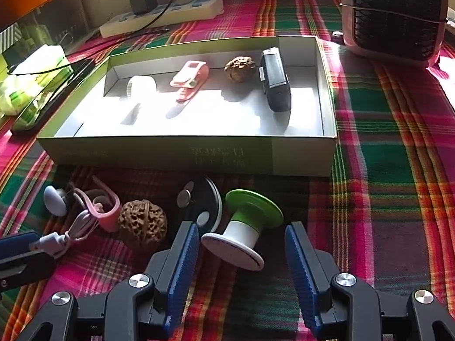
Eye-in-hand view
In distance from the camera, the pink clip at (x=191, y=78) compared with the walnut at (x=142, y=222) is farther.
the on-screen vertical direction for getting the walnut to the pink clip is up
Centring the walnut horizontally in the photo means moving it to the right.
